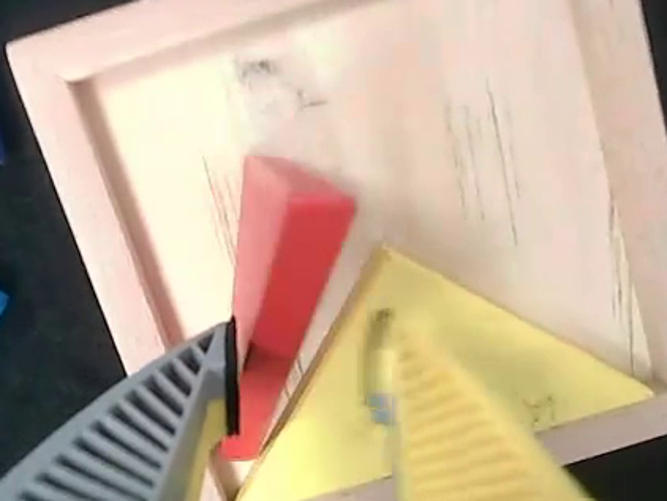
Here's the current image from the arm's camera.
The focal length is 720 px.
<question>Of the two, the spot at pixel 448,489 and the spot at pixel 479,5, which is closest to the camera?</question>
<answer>The spot at pixel 448,489.</answer>
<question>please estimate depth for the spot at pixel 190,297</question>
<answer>15.1 cm.</answer>
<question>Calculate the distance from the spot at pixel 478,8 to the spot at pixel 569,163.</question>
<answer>3.8 cm.</answer>
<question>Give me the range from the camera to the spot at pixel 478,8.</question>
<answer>14.9 cm.</answer>
